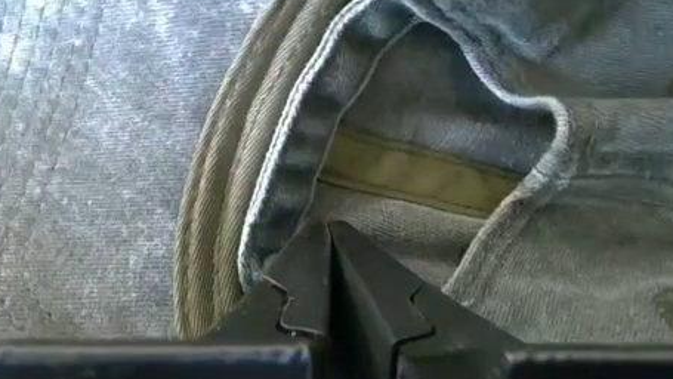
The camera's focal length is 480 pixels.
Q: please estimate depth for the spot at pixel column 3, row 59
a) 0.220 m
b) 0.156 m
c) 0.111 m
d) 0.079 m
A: c)
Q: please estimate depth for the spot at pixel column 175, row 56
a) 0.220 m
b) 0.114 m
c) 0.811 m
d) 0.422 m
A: b)
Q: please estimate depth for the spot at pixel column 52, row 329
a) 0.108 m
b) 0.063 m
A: a)
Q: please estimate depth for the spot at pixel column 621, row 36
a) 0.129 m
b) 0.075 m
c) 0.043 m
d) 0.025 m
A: a)
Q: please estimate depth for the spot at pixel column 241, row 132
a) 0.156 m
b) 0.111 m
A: b)
